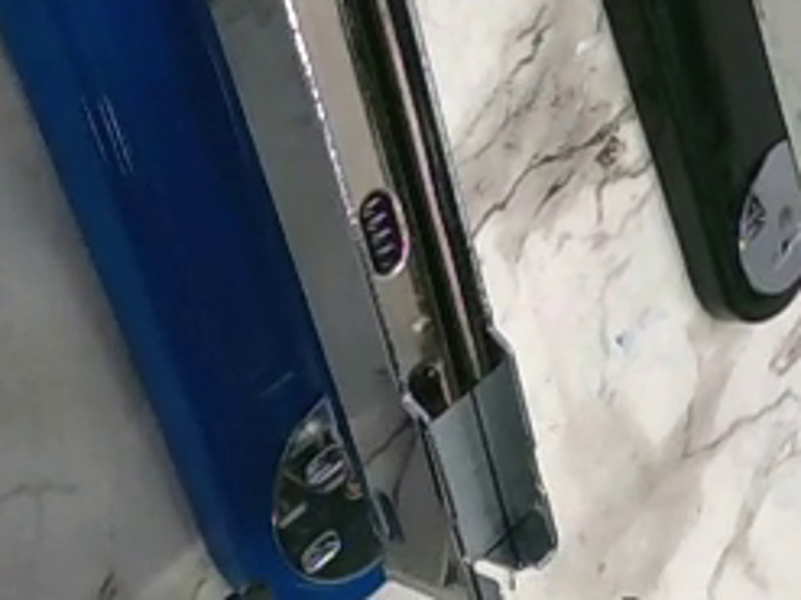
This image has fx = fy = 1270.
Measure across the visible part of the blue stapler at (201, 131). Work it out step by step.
Physical size ≈ 3.9 cm
Opposite edges: (66, 184), (419, 46)
Apparent size = √((419 - 66)² + (184 - 46)²) = 379 px
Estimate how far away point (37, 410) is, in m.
0.141
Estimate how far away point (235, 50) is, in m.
0.124
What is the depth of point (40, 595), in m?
0.148
